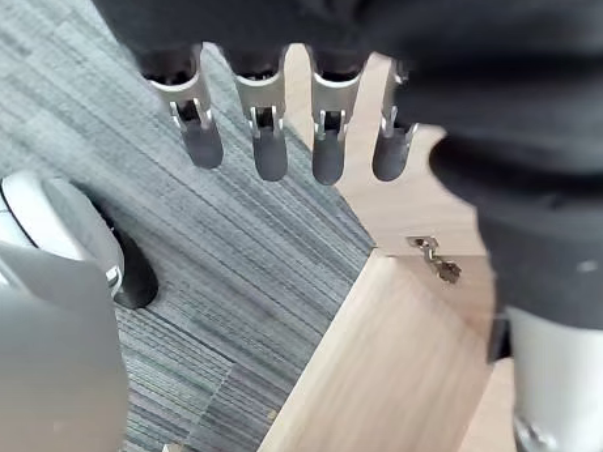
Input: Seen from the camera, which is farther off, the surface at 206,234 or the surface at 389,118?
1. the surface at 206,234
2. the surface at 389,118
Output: 1
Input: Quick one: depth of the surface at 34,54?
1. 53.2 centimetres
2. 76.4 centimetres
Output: 1
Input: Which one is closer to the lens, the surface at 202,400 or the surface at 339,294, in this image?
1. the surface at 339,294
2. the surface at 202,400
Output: 2
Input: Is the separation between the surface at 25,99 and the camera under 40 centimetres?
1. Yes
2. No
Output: 2
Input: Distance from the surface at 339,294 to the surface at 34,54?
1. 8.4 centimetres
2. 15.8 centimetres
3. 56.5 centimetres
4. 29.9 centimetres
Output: 3
